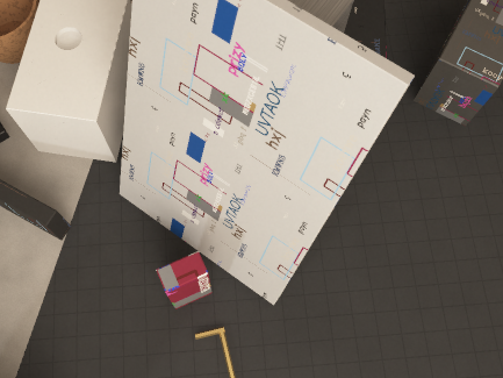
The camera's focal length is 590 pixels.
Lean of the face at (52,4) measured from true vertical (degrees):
90
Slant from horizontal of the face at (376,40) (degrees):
0
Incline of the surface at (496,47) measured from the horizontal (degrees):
0
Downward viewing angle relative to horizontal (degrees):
70
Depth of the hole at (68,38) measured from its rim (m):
0.005
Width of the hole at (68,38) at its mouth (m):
0.018
